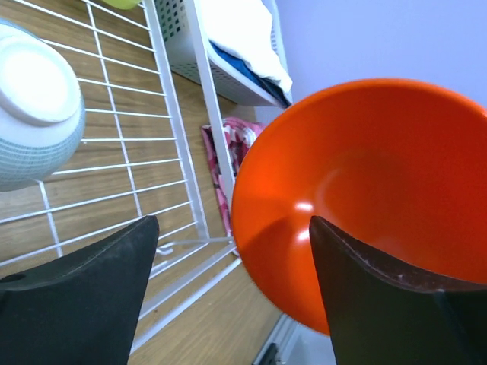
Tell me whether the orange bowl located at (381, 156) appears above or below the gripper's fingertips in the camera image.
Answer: Above
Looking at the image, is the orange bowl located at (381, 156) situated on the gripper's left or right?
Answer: Right
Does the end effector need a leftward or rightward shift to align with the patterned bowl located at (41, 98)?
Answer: Left
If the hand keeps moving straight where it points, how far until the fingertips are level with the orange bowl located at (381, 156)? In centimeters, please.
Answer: 2.4 centimeters
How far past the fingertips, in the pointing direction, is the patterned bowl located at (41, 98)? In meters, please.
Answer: 0.063 meters
